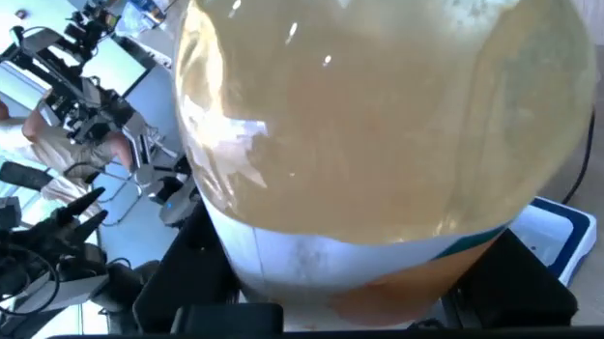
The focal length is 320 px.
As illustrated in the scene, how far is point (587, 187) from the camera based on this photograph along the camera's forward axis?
17.12 inches

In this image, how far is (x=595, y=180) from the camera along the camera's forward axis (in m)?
0.43

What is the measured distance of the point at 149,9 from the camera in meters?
1.24

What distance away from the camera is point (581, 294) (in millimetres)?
379

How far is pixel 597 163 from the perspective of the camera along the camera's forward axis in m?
0.44

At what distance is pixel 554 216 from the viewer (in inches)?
15.62
